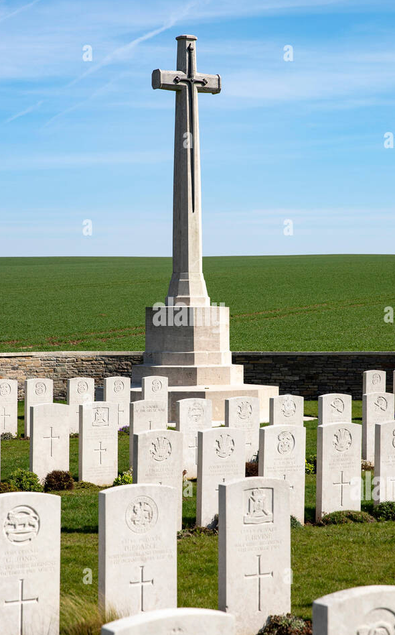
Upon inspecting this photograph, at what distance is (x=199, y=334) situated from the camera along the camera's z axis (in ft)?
63.2

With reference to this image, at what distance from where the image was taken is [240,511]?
653 cm

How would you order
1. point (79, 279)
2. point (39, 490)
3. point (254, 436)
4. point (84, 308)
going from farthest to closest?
1. point (79, 279)
2. point (84, 308)
3. point (254, 436)
4. point (39, 490)

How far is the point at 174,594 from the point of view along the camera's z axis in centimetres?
640

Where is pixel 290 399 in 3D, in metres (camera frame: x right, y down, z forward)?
(1.59, 1.40, 14.32)

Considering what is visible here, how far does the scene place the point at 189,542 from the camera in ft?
29.4

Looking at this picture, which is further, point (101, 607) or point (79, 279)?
point (79, 279)

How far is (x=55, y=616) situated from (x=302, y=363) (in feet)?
56.3

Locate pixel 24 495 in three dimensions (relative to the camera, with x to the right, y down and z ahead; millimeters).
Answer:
(-1268, 1305, 6094)

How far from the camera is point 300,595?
730 centimetres

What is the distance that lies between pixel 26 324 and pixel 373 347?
1686 centimetres

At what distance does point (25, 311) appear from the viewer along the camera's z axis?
1767 inches

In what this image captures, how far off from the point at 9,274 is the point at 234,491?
74.8m

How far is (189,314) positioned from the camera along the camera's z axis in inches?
755

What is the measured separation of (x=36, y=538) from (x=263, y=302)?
41620mm

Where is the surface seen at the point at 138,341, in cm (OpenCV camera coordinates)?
(-226, 92, 3197)

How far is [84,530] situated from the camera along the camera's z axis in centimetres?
946

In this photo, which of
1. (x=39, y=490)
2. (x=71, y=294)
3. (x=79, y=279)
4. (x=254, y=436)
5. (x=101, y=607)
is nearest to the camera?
(x=101, y=607)

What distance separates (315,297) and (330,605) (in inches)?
1828

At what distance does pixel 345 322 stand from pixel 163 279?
29867mm

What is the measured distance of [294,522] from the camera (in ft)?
31.4

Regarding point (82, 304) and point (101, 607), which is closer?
point (101, 607)

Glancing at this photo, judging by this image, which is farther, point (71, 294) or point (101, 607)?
point (71, 294)
